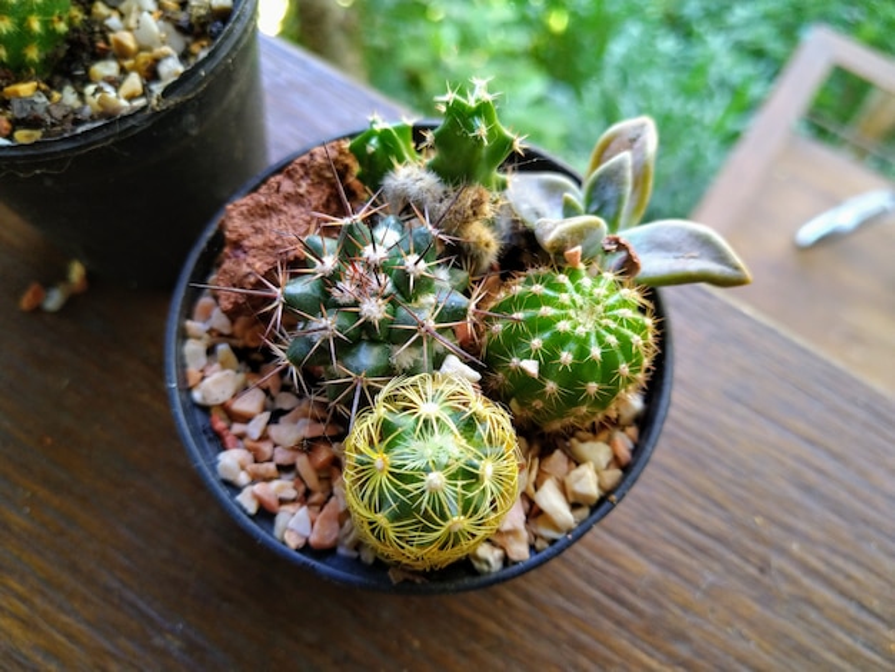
<question>What is the distance between the camera and the spot at pixel (451, 362)?</question>
<answer>24 centimetres.</answer>
<question>What is the distance between the camera and the black nursery pot at (353, 568)?</question>
<answer>25 centimetres.</answer>
<question>What is the distance between the camera and the small stone at (555, 504)?</question>
<answer>26 centimetres.</answer>
<question>What is the distance between the camera and the spot at pixel (140, 345)?</question>
<answer>30 centimetres.</answer>
<question>What is the distance between the camera and the spot at pixel (598, 186)?</question>
<answer>27 centimetres.</answer>
<question>What is the distance between the camera and the spot at pixel (688, 305)?</question>
<answer>32 centimetres.</answer>
<question>How far off is the small stone at (555, 504) from the spot at pixel (688, 305)?</question>
<answer>9 centimetres.</answer>
<question>The spot at pixel (140, 345) and the black nursery pot at (353, 568): distance?</question>
<answer>9 centimetres.</answer>
